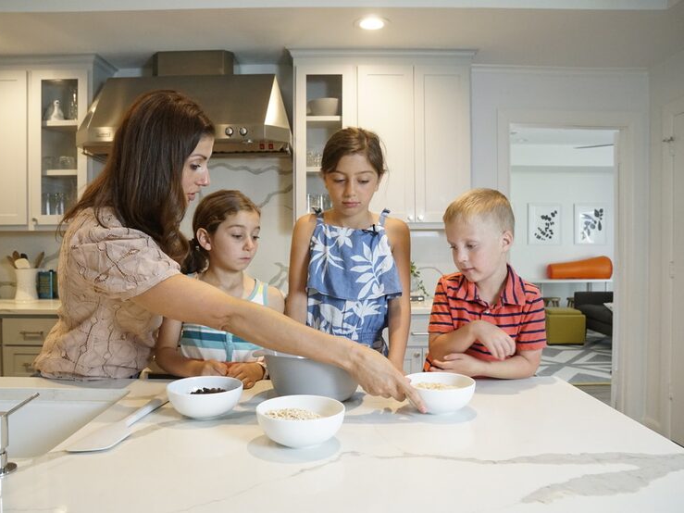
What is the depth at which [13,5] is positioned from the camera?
102 inches

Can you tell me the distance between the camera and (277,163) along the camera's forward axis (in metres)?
3.43

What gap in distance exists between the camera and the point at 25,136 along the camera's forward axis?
319 cm

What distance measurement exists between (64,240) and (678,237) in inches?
134

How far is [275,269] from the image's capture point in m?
3.45

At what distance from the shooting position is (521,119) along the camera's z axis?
3482mm

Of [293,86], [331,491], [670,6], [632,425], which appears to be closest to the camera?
[331,491]

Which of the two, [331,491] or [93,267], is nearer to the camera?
[331,491]

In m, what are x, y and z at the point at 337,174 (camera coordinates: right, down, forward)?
(-0.01, -0.24, 1.59)

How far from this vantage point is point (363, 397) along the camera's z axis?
3.74ft

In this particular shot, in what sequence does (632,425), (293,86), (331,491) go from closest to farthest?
(331,491)
(632,425)
(293,86)

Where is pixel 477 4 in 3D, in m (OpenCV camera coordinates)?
(0.65, -1.22, 2.59)

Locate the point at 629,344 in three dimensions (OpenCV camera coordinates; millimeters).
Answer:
(1897, 583, 3569)

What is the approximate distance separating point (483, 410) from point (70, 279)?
3.01 ft

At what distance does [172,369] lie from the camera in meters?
1.33

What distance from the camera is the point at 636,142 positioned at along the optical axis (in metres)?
3.56

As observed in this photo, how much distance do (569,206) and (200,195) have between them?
6595 millimetres

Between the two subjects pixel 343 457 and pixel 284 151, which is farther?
pixel 284 151

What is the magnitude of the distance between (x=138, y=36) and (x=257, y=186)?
109 centimetres

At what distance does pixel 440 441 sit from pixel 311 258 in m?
0.86

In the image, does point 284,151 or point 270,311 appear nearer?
point 270,311

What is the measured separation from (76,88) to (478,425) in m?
3.22

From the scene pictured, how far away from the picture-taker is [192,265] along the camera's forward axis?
165 centimetres
